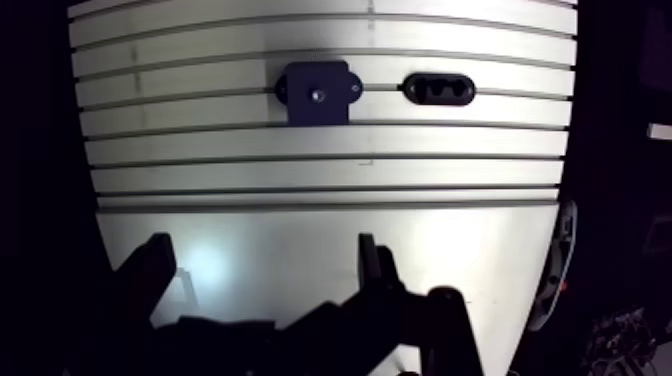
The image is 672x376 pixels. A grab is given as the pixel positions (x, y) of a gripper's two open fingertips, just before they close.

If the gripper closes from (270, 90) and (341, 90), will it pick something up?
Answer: No

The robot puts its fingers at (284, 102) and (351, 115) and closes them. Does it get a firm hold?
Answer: Yes

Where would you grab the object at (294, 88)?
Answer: [[283, 92], [354, 91]]

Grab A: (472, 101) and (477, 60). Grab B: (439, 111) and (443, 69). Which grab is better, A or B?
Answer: B

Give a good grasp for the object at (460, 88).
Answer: [[441, 69], [441, 112]]

